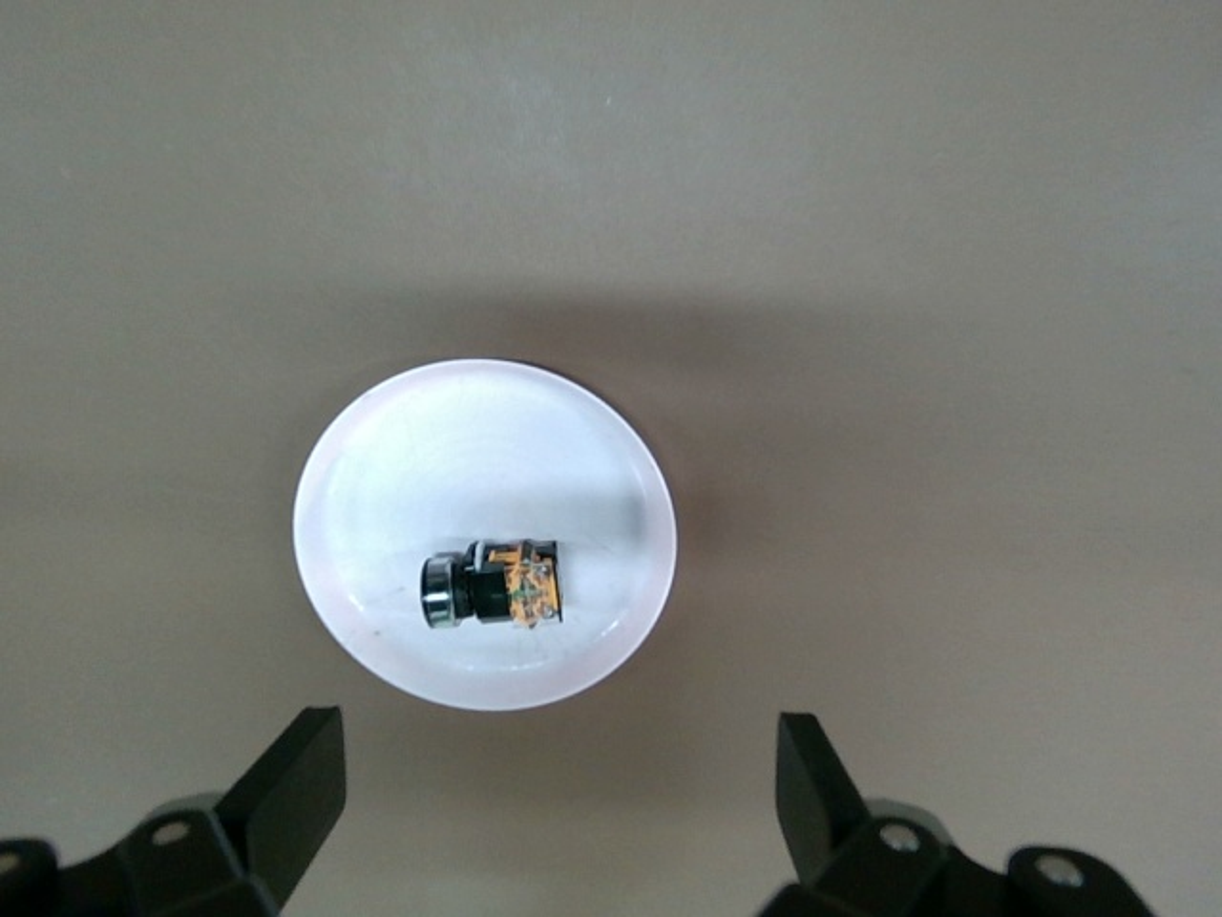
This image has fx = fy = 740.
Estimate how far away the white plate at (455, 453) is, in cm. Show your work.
Physical size ≈ 18.4 cm
Edges: (294, 534), (674, 534)
Size in the image = 674 − 294 = 380 px
Distance from the camera = focal length × physical size / size in the image = 740 × 18.4 / 380 = 35.8 cm
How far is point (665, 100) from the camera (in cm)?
32.0
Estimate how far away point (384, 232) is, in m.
0.334
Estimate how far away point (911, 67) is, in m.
0.317
